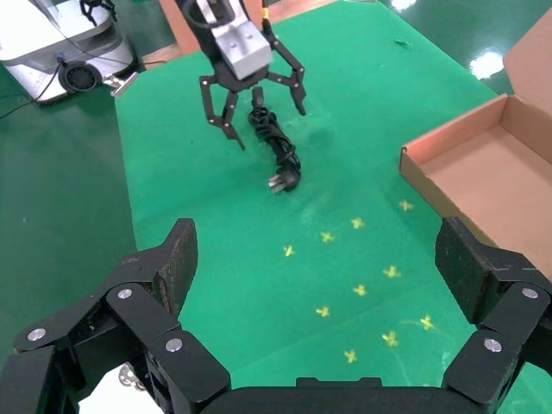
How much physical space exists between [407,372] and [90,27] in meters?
2.02

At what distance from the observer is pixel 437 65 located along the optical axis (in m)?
0.65

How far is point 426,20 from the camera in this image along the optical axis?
1710 mm

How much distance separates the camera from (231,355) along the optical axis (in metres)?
0.41

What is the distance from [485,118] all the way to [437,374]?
1.158 feet

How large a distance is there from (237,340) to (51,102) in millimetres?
2088

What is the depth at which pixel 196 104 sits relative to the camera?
0.68 m

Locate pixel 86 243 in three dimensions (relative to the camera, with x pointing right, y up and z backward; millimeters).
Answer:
(-752, -147, -1530)

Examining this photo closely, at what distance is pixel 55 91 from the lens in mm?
1965

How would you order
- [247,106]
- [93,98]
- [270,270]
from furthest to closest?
[93,98]
[247,106]
[270,270]

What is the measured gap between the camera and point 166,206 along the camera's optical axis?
55.0 centimetres

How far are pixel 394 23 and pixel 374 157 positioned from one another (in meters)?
0.36

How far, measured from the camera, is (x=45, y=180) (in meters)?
1.77

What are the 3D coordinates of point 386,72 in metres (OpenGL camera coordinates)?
(0.197, 0.237, -0.658)

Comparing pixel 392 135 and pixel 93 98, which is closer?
pixel 392 135

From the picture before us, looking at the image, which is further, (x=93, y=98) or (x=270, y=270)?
(x=93, y=98)

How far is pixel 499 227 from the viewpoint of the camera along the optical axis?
443 mm

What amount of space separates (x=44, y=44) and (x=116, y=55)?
12.03 inches

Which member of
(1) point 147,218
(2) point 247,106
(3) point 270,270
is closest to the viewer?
(3) point 270,270

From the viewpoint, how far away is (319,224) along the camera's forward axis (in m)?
0.49

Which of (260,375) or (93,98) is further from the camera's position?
(93,98)

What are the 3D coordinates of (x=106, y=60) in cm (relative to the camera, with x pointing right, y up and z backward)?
(-85.8, 74.2, -195.2)

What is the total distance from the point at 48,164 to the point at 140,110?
55.45 inches
